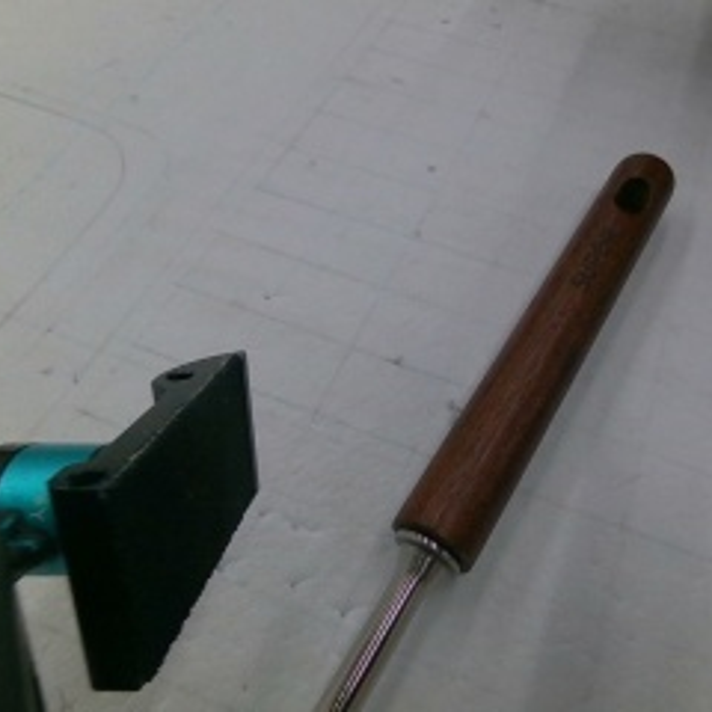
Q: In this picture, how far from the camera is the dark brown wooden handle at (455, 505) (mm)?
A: Looks like 119 mm.
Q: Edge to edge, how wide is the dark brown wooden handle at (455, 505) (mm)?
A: About 17 mm across.
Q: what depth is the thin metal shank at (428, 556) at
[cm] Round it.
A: I'd say 13 cm.
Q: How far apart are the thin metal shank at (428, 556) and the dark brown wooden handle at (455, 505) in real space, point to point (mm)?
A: Roughly 16 mm in a straight line.
